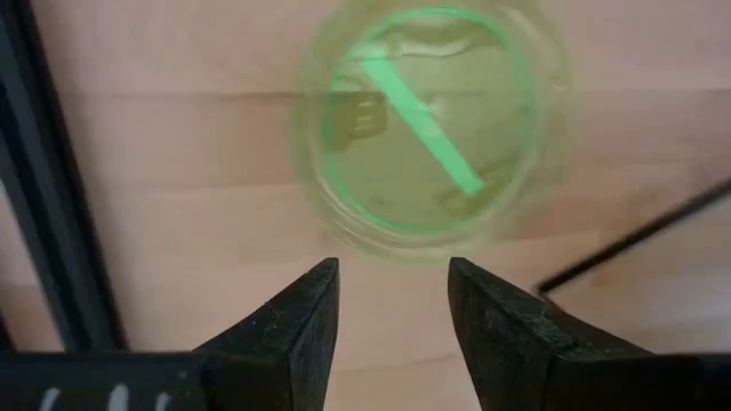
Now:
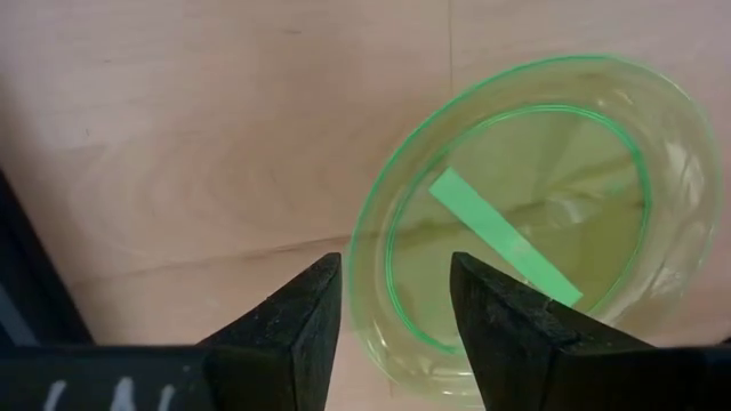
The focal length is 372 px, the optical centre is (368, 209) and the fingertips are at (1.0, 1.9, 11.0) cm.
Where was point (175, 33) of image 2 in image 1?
out of view
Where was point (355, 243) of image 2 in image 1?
[297, 103]
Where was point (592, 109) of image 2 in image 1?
[489, 20]
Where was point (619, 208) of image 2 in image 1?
[511, 110]
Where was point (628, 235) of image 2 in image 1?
[519, 136]
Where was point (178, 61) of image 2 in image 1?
out of view
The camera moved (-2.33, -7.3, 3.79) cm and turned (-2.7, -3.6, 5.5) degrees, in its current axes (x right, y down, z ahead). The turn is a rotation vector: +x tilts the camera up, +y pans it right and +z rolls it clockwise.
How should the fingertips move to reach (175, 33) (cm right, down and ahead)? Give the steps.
Match in image 1: out of view, so can't triangulate
Depth by eye ≈ 10.8 cm
Right of the camera = (x − centre x) × depth ÷ focal length = (175 − 368) × 10.8 ÷ 372 = -5.6 cm
Down from the camera = (y − centre y) × depth ÷ focal length = (33 − 209) × 10.8 ÷ 372 = -5.1 cm
Offset = (right, down, depth) − fingertips = (-5.6, -5.1, 10.8) − (1.0, 1.9, 11.0) = (-6.6, -7.0, -0.2) cm
If I closed now, would that point be between the fingertips? no
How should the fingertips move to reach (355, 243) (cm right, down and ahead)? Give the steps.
Match in image 1: (297, 103)
Lens distortion: small
Without the rotation = (297, 103) rotated by (2.7, 3.6, -5.5) degrees = (309, 91)
Shift in y = 91 − 243 = -152 px
Pixels from centre = 91 − 209 = -118 px
Depth = (focal length × move down − pixels from centre × move ahead) ÷ shift = (372 × (-7.3) − (-118) × 3.79) ÷ (-152) = (-2715.6 − (-447.22)) ÷ (-152) = -2268.38 ÷ (-152) = 14.9 cm
Right of the camera = (x − centre x) × depth ÷ focal length = (355 − 368) × 14.9 ÷ 372 = -0.5 cm
Down from the camera = (y − centre y) × depth ÷ focal length = (243 − 209) × 14.9 ÷ 372 = 1.4 cm
Offset = (right, down, depth) − fingertips = (-0.5, 1.4, 14.9) − (1.0, 1.9, 11.0) = (-1.5, -0.5, 3.9) cm
If I closed now, would that point be between the fingertips? no
